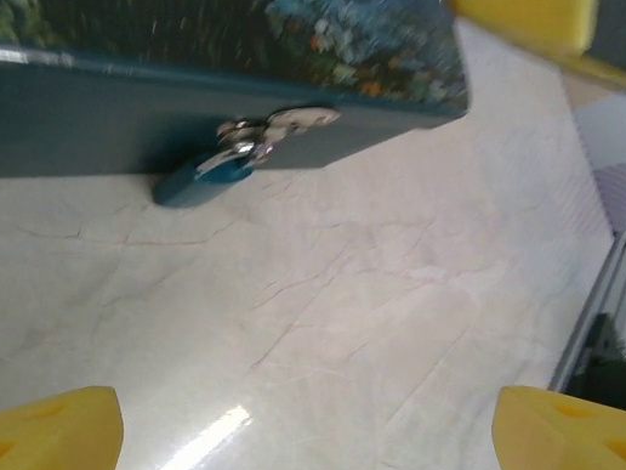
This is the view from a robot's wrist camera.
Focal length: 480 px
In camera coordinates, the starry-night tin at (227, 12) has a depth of 9.9 cm.
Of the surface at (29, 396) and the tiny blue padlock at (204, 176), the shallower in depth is the surface at (29, 396).
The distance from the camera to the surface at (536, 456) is 7.9 cm.
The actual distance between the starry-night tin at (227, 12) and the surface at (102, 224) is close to 8.0 cm.
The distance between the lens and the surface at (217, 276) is 17.4 cm.
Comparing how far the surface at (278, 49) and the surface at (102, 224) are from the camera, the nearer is the surface at (278, 49).
